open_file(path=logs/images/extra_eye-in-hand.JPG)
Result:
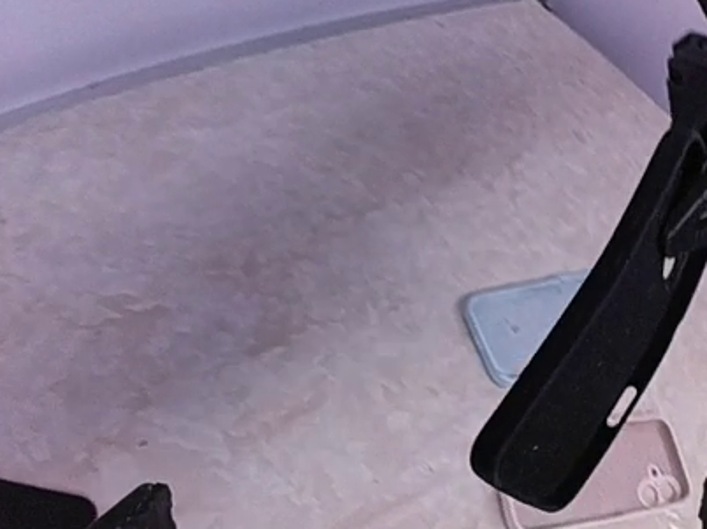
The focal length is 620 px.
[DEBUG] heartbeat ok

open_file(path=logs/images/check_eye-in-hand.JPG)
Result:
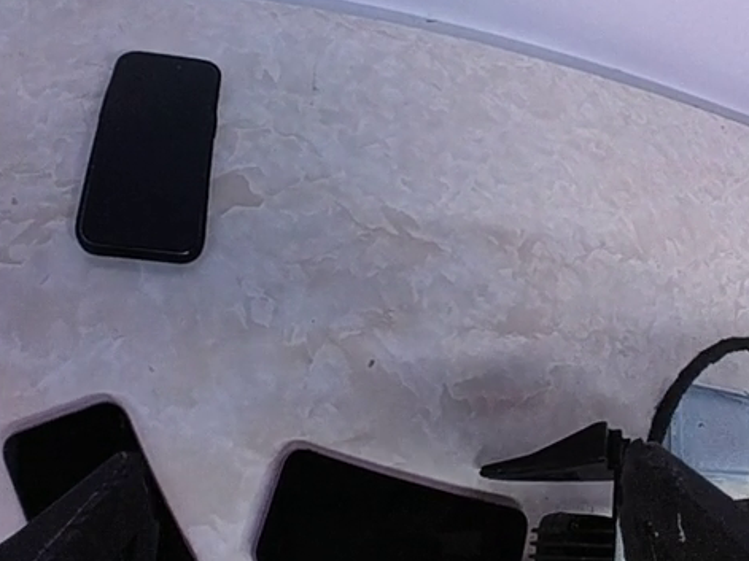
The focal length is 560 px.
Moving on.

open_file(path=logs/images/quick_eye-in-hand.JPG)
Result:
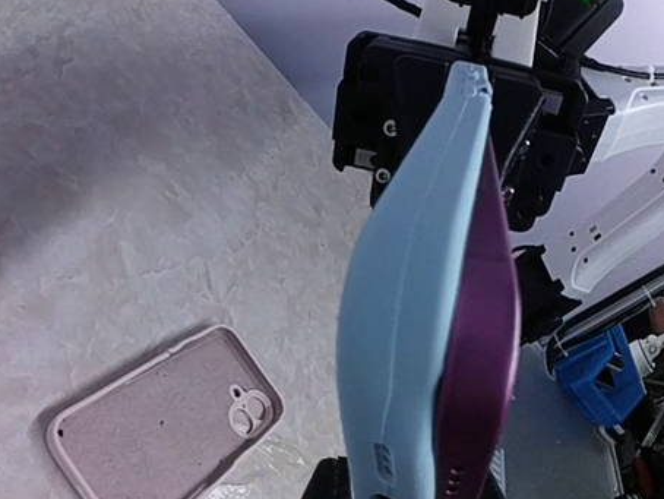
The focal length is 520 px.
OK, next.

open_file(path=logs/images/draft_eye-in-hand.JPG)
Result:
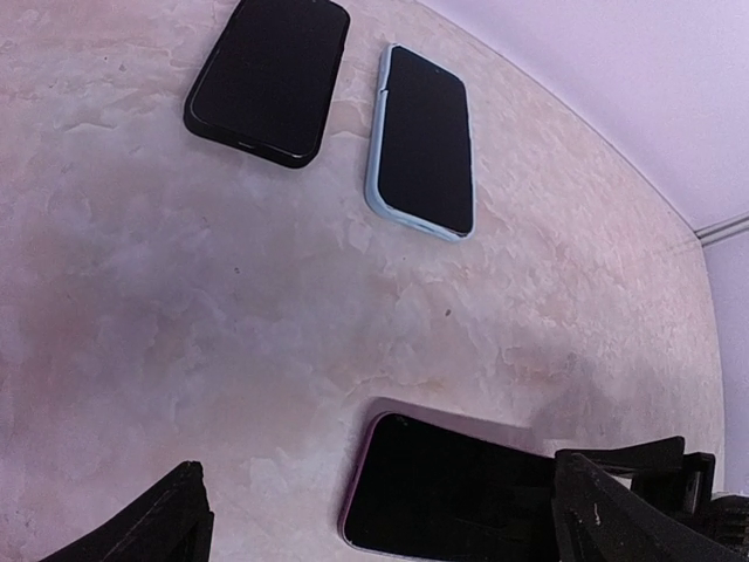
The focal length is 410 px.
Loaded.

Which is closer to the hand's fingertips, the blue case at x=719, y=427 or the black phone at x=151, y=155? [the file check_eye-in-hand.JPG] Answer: the black phone
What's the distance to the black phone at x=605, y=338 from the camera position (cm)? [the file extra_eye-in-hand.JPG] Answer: approximately 21.0 cm
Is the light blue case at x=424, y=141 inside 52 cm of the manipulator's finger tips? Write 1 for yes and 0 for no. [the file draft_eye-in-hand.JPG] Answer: 1
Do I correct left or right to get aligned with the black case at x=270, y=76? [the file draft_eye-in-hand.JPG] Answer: left
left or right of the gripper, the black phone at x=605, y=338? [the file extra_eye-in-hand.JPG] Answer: right
